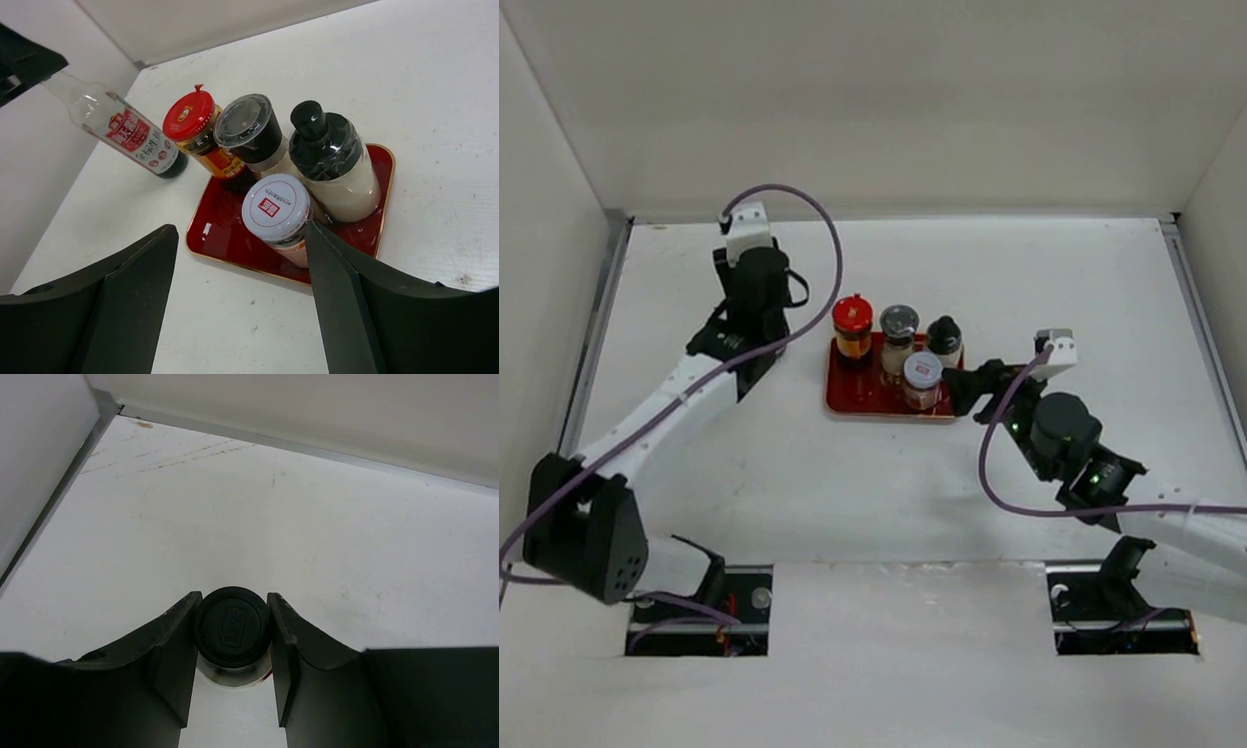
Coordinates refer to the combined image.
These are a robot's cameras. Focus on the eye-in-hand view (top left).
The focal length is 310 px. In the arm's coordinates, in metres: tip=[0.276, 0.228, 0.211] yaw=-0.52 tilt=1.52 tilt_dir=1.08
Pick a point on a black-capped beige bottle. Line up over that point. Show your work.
Black-capped beige bottle: pixel (331, 160)
Where the gripper would land: (345, 316)
Error right in the picture ~ 0.037 m, ignoring height (the point only appears left of the landing spot because of the viewpoint)
Error up in the picture ~ 0.088 m
Picture right, in the arm's axes = (cos(yaw), sin(yaw)) = (cos(-0.52), sin(-0.52)) = (0.868, -0.497)
Picture up, in the arm's axes = (-sin(yaw), cos(yaw)) = (0.497, 0.868)
Move = error right * picture right + error up * picture up = 0.037 * (0.868, -0.497) + 0.088 * (0.497, 0.868) = (0.076, 0.058) m
Goal = tip + move = (0.276, 0.228) + (0.076, 0.058) = (0.352, 0.286) m
Distance to move = sqrt(0.076**2 + 0.058**2) = 0.096 m
Lined up before moving (within 0.02 m)? 0.096 >= 0.02, so no
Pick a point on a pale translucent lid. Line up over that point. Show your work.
Pale translucent lid: pixel (245, 124)
Where the gripper would land: (345, 316)
Error right in the picture ~ -0.024 m
Error up in the picture ~ 0.136 m
Picture right, in the arm's axes = (cos(yaw), sin(yaw)) = (cos(-0.52), sin(-0.52)) = (0.868, -0.497)
Picture up, in the arm's axes = (-sin(yaw), cos(yaw)) = (0.497, 0.868)
Move = error right * picture right + error up * picture up = -0.024 * (0.868, -0.497) + 0.136 * (0.497, 0.868) = (0.047, 0.130) m
Goal = tip + move = (0.276, 0.228) + (0.047, 0.130) = (0.323, 0.358) m
Distance to move = sqrt(0.047**2 + 0.130**2) = 0.138 m
Lined up before moving (within 0.02 m)? 0.138 >= 0.02, so no
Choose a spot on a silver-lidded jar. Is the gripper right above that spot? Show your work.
Silver-lidded jar: pixel (275, 206)
Where the gripper would land: (345, 316)
Error right in the picture ~ -0.018 m
Error up in the picture ~ 0.070 m
Picture right, in the arm's axes = (cos(yaw), sin(yaw)) = (cos(-0.52), sin(-0.52)) = (0.868, -0.497)
Picture up, in the arm's axes = (-sin(yaw), cos(yaw)) = (0.497, 0.868)
Move = error right * picture right + error up * picture up = -0.018 * (0.868, -0.497) + 0.070 * (0.497, 0.868) = (0.019, 0.070) m
Goal = tip + move = (0.276, 0.228) + (0.019, 0.070) = (0.295, 0.298) m
Distance to move = sqrt(0.019**2 + 0.070**2) = 0.073 m
Lined up (within 0.02 m)? 0.073 >= 0.02, so no
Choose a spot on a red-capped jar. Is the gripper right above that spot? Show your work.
Red-capped jar: pixel (191, 118)
Where the gripper would land: (345, 316)
Error right in the picture ~ -0.086 m
Error up in the picture ~ 0.176 m
Picture right, in the arm's axes = (cos(yaw), sin(yaw)) = (cos(-0.52), sin(-0.52)) = (0.868, -0.497)
Picture up, in the arm's axes = (-sin(yaw), cos(yaw)) = (0.497, 0.868)
Move = error right * picture right + error up * picture up = -0.086 * (0.868, -0.497) + 0.176 * (0.497, 0.868) = (0.013, 0.196) m
Goal = tip + move = (0.276, 0.228) + (0.013, 0.196) = (0.289, 0.424) m
Distance to move = sqrt(0.013**2 + 0.196**2) = 0.196 m
Lined up (within 0.02 m)? 0.196 >= 0.02, so no
